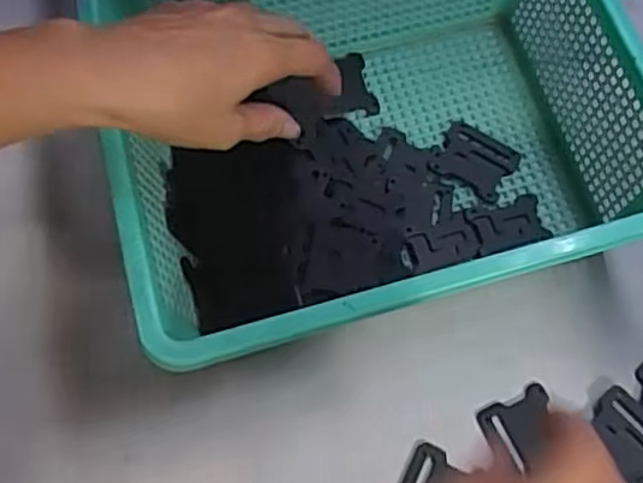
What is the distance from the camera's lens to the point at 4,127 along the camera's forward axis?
326mm

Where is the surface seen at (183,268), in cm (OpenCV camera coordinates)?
(-7.7, 1.5, 44.2)

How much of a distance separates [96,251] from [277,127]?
0.17m

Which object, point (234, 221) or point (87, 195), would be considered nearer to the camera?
point (234, 221)

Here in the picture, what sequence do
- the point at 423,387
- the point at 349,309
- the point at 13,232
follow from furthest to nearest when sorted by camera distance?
the point at 13,232
the point at 423,387
the point at 349,309

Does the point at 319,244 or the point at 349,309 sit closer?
the point at 349,309

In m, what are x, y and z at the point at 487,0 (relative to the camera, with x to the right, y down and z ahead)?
(0.117, -0.170, 0.534)

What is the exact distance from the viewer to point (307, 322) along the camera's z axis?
0.37 metres

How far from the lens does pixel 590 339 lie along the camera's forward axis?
46.2 centimetres

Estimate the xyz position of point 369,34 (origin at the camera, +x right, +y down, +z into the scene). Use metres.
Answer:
(0.034, -0.145, 0.535)

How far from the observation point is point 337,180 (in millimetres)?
489

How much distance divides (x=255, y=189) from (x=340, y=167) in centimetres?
5.6

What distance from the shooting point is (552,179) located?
50.0 centimetres

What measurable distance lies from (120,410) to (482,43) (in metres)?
0.34

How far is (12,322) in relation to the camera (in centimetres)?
48.4

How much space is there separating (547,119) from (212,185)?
0.23m

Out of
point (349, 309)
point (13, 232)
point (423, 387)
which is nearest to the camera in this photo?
point (349, 309)

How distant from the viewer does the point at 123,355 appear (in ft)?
1.57

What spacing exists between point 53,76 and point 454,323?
27.1 centimetres

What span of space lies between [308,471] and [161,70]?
0.789 feet

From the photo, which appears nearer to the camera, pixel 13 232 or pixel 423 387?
pixel 423 387

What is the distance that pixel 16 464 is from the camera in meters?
0.45

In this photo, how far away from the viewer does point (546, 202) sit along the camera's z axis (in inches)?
19.51
